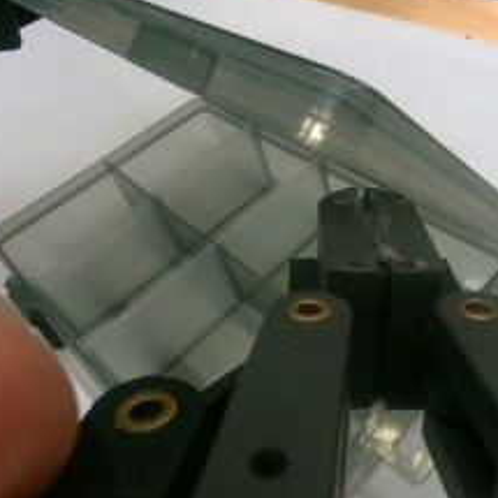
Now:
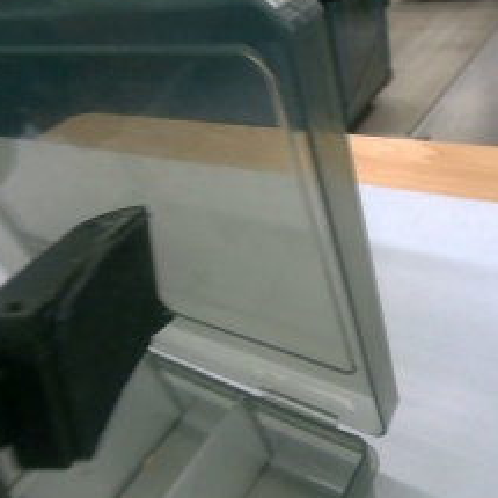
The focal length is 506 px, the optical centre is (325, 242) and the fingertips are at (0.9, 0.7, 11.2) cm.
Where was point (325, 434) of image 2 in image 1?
[473, 242]
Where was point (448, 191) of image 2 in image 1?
out of view
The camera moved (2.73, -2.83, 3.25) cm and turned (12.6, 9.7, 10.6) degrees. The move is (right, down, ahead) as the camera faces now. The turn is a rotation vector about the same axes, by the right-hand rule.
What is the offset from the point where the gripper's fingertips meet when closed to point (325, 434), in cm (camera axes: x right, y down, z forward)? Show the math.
In image 1: (473, 242)
Lens distortion: small
With the camera's turn undone = (473, 242) rotated by (-12.6, -9.7, -10.6) degrees = (393, 333)
Parallax in y = 333 − 434 = -101 px
Pixels from centre = 333 − 242 = 91 px
Depth = (focal length × move down − pixels from centre × move ahead) ÷ parallax = (506 × (-2.83) − 91 × 3.25) ÷ (-101) = (-1431.98 − 295.75) ÷ (-101) = -1727.73 ÷ (-101) = 17.1 cm
Right of the camera = (x − centre x) × depth ÷ focal length = (325 − 325) × 17.1 ÷ 506 = 0.0 cm
Down from the camera = (y − centre y) × depth ÷ focal length = (434 − 242) × 17.1 ÷ 506 = 6.5 cm
Offset = (right, down, depth) − fingertips = (0.0, 6.5, 17.1) − (0.9, 0.7, 11.2) = (-0.9, 5.8, 5.9) cm
If I closed now, would that point be between the fingertips? no
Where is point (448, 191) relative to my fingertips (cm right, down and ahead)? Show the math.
In image 1: out of view, so can't triangulate
Depth by eye ≈ 36.1 cm
Right of the camera = (x − centre x) × depth ÷ focal length = (448 − 325) × 36.1 ÷ 506 = 8.8 cm
Down from the camera = (y − centre y) × depth ÷ focal length = (191 − 242) × 36.1 ÷ 506 = -3.6 cm
Offset = (right, down, depth) − fingertips = (8.8, -3.6, 36.1) − (0.9, 0.7, 11.2) = (7.9, -4.3, 24.9) cm
If I closed now, would that point be between the fingertips? no
